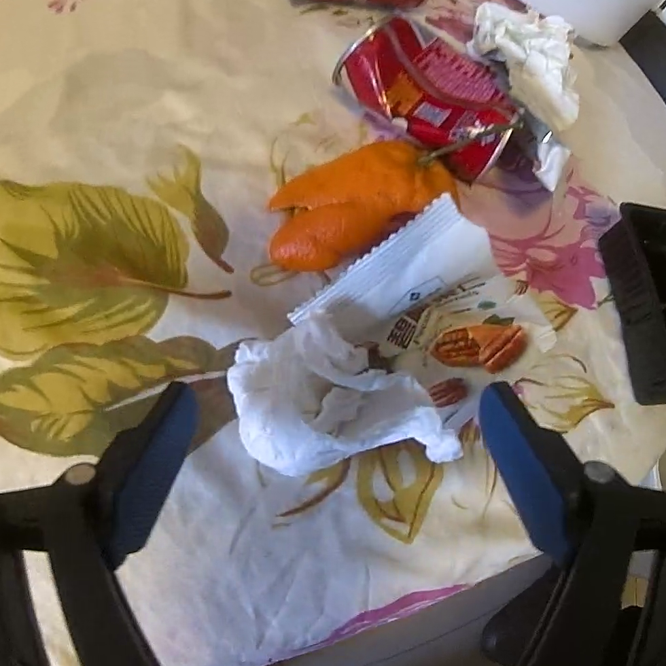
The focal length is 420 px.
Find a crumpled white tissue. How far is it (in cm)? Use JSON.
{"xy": [335, 415], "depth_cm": 12.0}
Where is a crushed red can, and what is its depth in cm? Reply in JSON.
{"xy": [430, 96], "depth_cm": 17.1}
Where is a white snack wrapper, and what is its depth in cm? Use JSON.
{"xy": [423, 286], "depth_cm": 13.2}
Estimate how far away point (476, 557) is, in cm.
13.8
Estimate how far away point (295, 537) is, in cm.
13.0
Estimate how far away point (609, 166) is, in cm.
24.0
